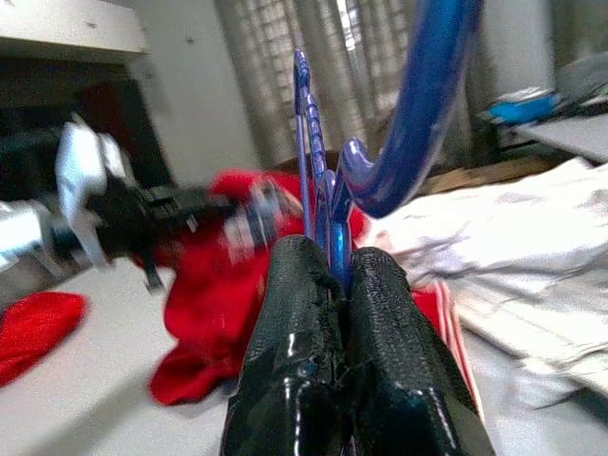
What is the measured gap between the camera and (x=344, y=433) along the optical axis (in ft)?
0.191

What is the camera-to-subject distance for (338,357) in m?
0.061

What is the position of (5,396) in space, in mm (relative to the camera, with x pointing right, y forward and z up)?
(-416, 533, -239)

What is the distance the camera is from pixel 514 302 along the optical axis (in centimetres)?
36.6

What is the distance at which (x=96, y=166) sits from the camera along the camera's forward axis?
23.2 centimetres

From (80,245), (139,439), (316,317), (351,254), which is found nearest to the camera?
(316,317)

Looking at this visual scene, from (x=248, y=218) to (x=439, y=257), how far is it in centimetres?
23.3

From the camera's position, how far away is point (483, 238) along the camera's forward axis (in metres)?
0.408

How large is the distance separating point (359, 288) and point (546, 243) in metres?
0.361

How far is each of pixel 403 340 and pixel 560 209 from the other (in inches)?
15.79

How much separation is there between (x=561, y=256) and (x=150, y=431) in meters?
0.419

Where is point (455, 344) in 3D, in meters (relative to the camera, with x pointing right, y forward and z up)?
(0.134, 0.342, -0.107)

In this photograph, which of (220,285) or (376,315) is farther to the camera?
(220,285)

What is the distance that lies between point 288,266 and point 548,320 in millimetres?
338

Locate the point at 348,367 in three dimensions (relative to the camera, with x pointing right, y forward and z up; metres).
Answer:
(0.007, 0.063, -0.023)

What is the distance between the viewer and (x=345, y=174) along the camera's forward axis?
0.075 m

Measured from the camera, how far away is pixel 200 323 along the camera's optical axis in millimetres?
302

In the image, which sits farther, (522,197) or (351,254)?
(522,197)

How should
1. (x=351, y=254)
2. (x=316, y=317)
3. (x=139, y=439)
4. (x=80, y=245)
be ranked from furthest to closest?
(x=139, y=439) > (x=80, y=245) > (x=351, y=254) > (x=316, y=317)

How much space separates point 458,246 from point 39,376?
0.604m

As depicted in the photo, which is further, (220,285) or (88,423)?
(88,423)

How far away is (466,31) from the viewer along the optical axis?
48 millimetres

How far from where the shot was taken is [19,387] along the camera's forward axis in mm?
549
